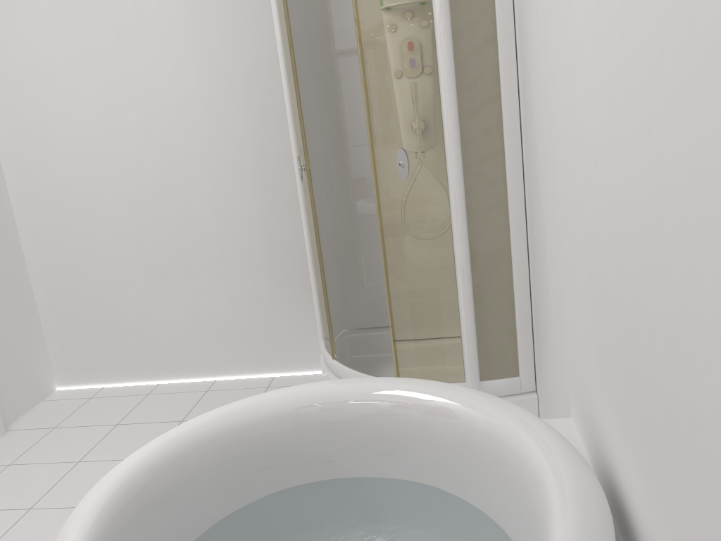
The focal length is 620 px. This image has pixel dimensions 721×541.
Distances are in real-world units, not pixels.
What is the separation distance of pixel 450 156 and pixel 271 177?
4.21 ft

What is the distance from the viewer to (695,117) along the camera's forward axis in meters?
0.65

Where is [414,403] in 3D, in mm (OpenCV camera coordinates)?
(126, 313, 1465)

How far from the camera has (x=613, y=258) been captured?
40.6 inches

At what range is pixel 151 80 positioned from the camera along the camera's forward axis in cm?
307

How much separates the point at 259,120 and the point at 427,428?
2057 millimetres

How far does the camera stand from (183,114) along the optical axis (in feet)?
10.2

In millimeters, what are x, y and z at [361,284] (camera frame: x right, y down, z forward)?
(5, 70, 3173)

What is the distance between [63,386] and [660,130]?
3.59 m

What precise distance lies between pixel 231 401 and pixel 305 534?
1.87 m

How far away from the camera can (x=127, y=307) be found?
3395 mm

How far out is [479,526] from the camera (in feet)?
4.29

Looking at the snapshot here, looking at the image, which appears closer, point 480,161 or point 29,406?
point 480,161

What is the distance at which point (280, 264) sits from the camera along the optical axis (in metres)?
3.23

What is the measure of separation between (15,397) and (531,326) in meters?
2.64

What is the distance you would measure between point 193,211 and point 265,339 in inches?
30.3

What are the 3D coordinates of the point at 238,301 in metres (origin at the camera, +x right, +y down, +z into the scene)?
(-0.65, 0.17, 3.31)

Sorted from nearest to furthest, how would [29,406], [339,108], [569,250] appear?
[569,250] → [339,108] → [29,406]

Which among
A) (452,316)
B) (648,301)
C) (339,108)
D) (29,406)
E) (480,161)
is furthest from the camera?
(29,406)

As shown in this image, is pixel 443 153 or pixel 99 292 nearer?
pixel 443 153

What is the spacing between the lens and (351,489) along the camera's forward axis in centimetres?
149

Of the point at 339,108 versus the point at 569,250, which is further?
the point at 339,108

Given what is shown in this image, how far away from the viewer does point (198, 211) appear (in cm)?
321
